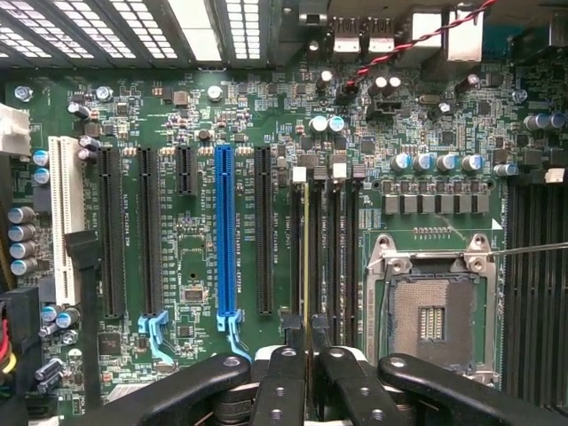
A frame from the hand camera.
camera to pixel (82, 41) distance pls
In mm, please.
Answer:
About 154 millimeters
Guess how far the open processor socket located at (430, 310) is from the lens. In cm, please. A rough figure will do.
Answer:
About 20 centimeters
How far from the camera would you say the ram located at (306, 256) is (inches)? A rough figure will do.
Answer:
About 8 inches
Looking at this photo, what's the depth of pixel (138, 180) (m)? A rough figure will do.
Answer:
About 0.18 meters
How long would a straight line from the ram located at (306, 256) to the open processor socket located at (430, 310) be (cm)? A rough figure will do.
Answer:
About 8 centimeters
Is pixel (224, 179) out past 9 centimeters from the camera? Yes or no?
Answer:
Yes
